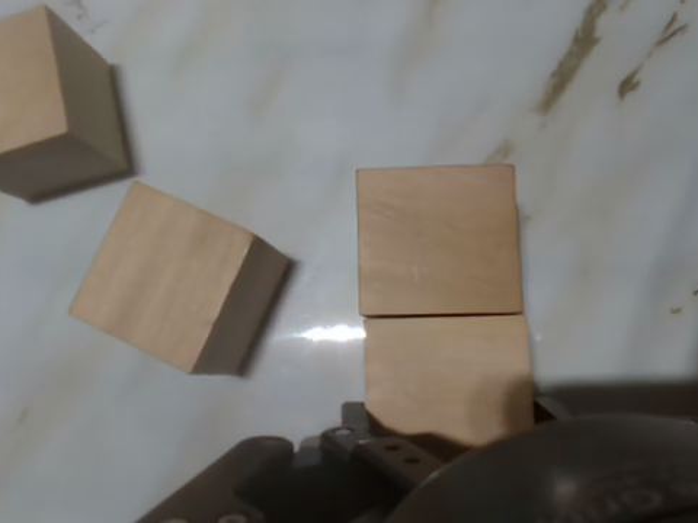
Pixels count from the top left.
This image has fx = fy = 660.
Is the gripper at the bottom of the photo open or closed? The gripper is open.
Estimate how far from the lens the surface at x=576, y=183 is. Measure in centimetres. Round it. 25
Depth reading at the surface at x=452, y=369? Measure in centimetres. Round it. 20
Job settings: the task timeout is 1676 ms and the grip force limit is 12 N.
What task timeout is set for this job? The task timeout is set to 1676 ms.
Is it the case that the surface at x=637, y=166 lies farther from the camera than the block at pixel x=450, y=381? yep
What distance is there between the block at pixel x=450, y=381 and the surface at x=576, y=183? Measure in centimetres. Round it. 10
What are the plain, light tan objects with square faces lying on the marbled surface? Wooden cubes
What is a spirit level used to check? A spirit level is used to check whether a surface is perfectly horizontal or vertical.
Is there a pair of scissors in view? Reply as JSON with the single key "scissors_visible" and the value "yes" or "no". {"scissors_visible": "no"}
